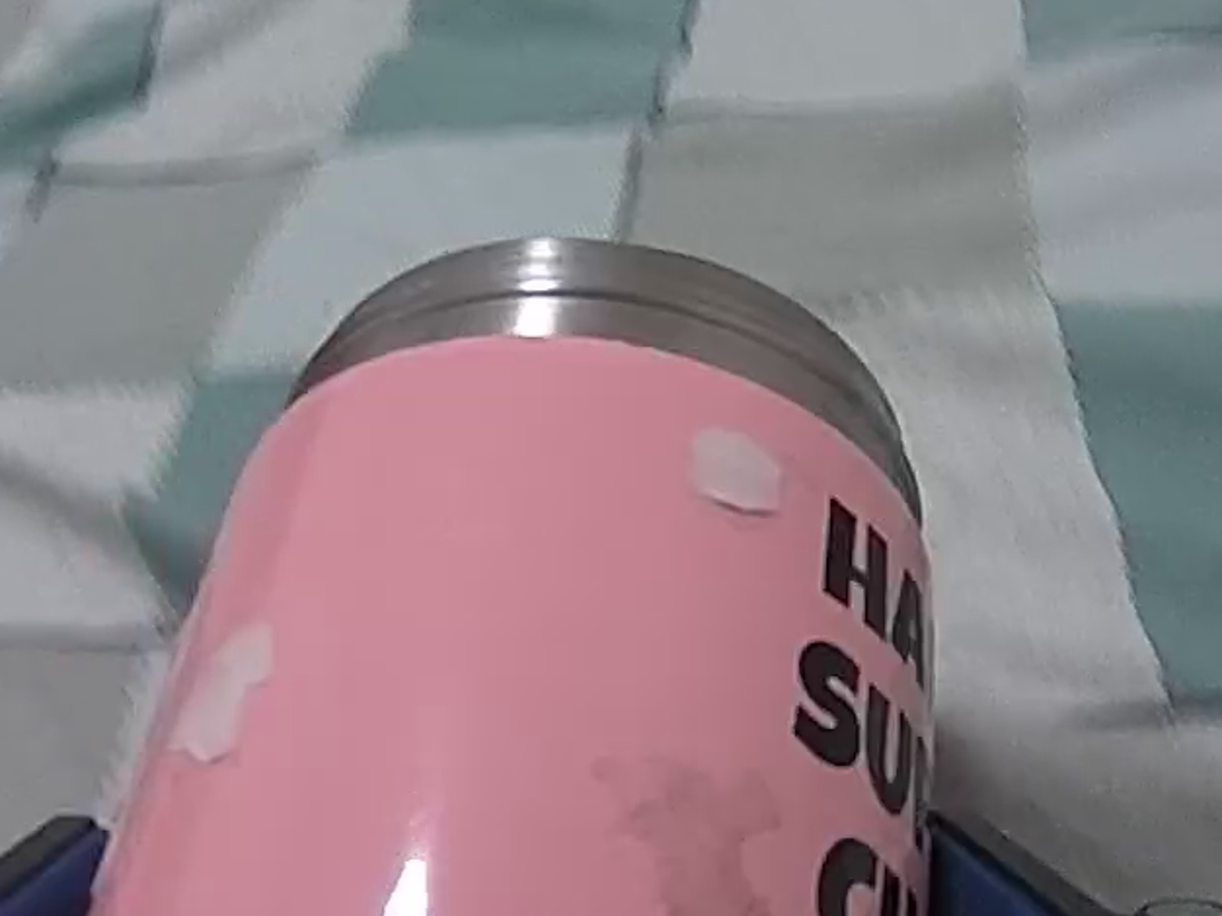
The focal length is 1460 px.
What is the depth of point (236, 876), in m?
0.098
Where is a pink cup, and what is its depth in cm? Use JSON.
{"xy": [515, 874], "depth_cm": 9.4}
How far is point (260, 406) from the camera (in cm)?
34.0
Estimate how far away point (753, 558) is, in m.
0.114
